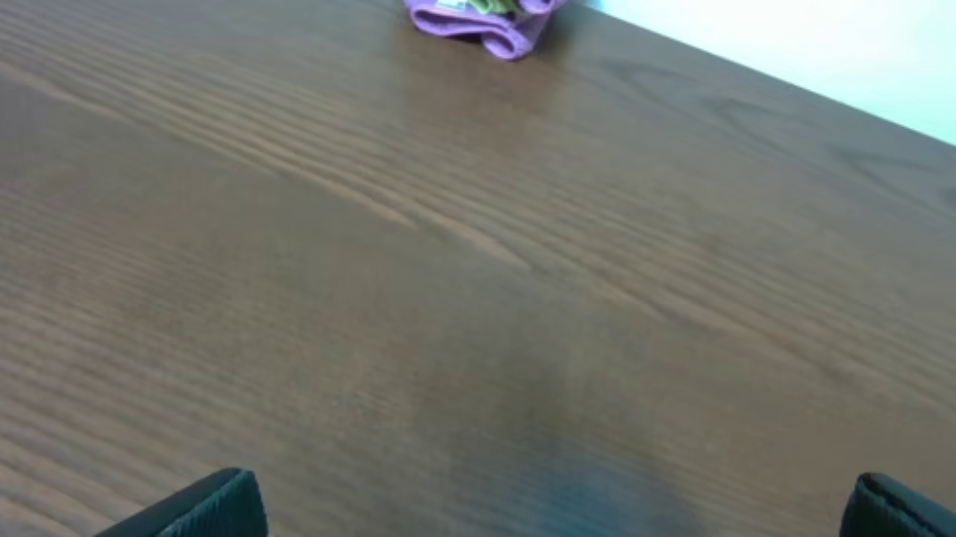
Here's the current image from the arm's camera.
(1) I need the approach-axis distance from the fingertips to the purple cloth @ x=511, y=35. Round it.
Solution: 42 centimetres in the pointing direction.
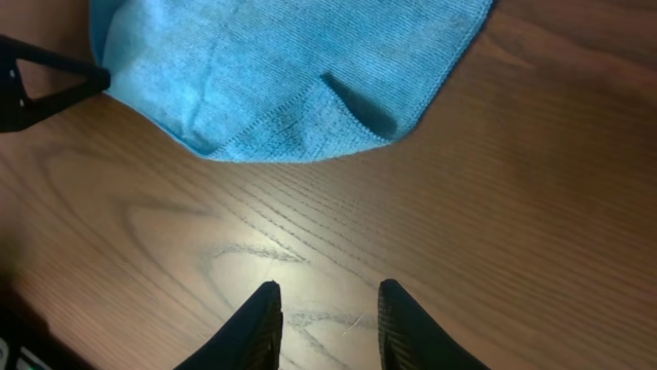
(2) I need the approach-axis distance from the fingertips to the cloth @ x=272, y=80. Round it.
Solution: 18 centimetres in the pointing direction.
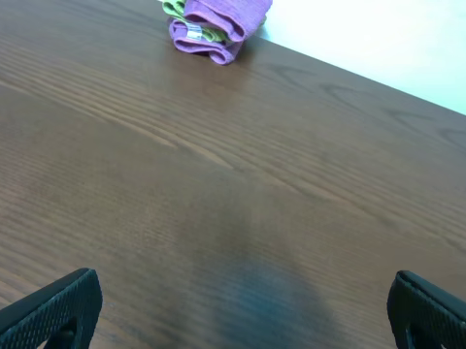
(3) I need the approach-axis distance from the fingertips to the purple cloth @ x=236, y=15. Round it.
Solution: 39 centimetres in the pointing direction.
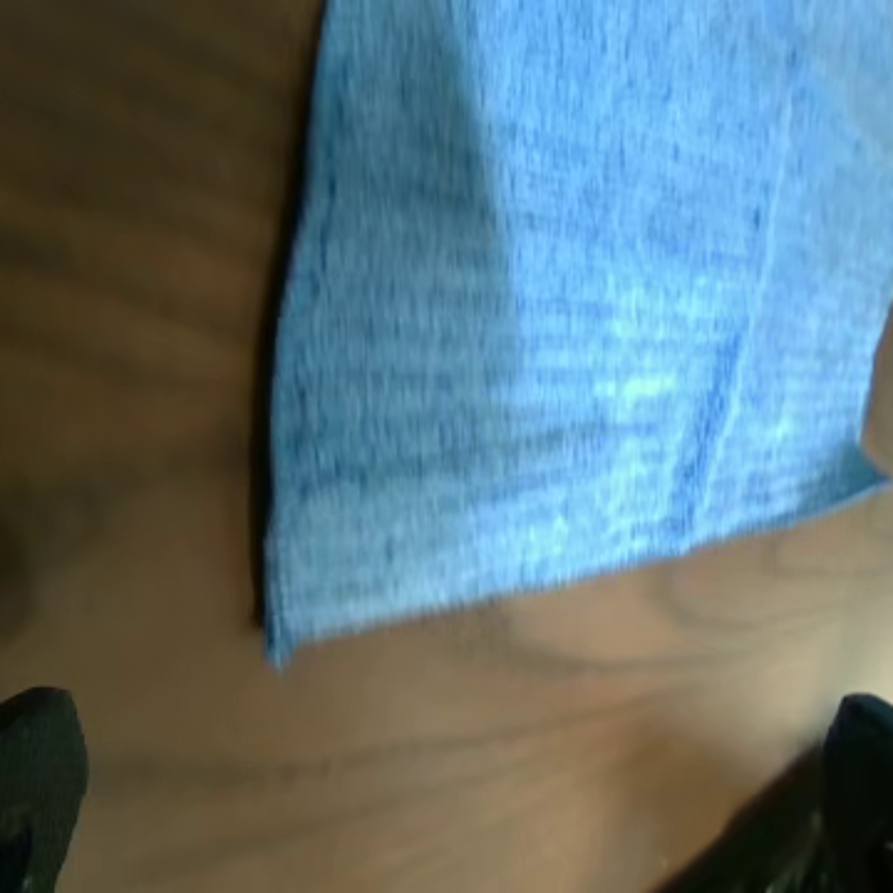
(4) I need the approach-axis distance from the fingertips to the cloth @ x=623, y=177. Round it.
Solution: 11 centimetres in the pointing direction.
